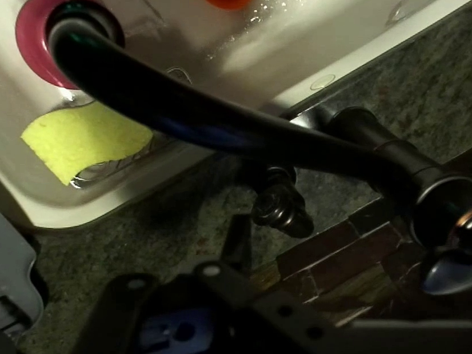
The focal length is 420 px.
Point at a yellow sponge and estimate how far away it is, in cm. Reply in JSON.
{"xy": [78, 136], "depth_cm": 45.4}
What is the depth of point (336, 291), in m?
0.405
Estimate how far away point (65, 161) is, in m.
0.460
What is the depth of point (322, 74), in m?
0.462
